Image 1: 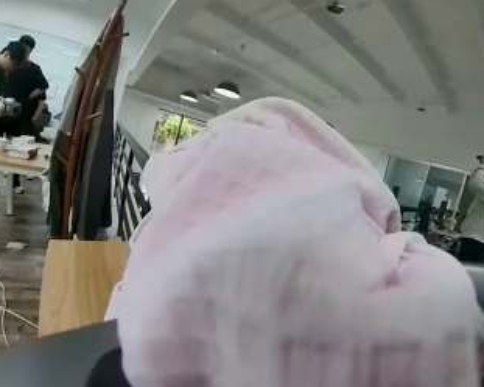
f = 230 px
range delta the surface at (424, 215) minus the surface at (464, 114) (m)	-1.05
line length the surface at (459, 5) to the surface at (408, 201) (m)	5.10
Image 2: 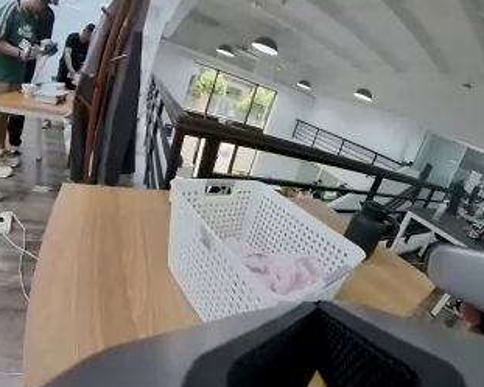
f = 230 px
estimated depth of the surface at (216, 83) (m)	6.59
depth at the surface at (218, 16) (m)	5.62
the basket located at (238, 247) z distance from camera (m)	0.51
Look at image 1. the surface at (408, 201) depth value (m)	5.35
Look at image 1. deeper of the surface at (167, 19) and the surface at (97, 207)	surface at (167, 19)
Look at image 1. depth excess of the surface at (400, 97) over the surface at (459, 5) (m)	3.50
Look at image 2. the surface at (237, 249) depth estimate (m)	0.50
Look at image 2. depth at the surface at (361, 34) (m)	4.23
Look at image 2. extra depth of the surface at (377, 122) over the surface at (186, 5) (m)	2.83
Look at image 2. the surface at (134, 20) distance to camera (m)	0.92
